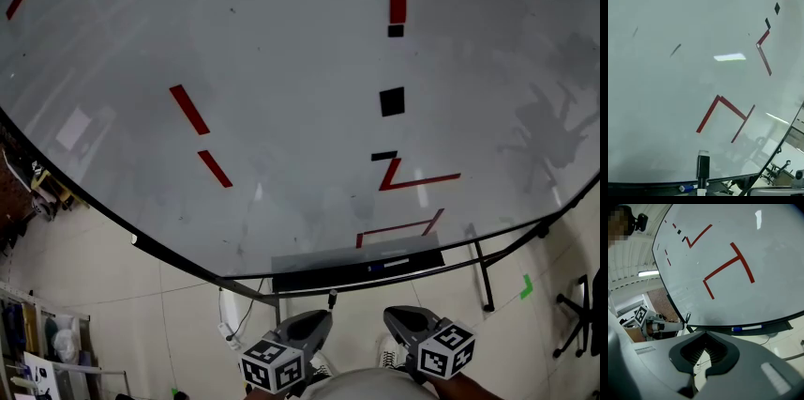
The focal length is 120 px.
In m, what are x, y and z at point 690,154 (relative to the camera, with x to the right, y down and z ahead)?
(-0.032, 0.116, 0.227)

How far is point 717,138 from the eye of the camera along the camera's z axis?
26.7cm

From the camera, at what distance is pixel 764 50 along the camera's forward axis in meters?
0.279

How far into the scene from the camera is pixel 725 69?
22.0 cm

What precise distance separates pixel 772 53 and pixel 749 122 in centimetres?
20.1

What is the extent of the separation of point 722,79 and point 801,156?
234.43 inches

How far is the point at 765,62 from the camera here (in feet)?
0.968

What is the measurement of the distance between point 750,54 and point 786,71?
23.8 centimetres

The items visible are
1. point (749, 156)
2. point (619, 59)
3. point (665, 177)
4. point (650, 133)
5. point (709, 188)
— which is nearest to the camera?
point (619, 59)

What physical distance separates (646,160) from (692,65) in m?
0.170

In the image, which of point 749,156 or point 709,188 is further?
point 749,156

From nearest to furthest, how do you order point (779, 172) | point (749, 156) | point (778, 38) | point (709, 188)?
point (709, 188) < point (778, 38) < point (749, 156) < point (779, 172)

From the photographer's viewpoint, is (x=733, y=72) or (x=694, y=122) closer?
(x=694, y=122)

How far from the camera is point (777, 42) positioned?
30.5 cm

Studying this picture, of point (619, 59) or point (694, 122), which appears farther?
point (694, 122)

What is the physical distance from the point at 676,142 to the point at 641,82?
0.117 m

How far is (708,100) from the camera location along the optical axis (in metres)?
0.216

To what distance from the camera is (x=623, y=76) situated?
126mm

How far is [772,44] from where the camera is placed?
0.294 meters

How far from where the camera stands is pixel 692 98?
0.637 feet

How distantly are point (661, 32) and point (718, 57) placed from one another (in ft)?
0.316

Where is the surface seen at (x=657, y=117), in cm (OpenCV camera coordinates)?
(-7.0, 2.6, 16.4)

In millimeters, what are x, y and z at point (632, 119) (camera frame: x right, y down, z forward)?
(-98, 24, 141)
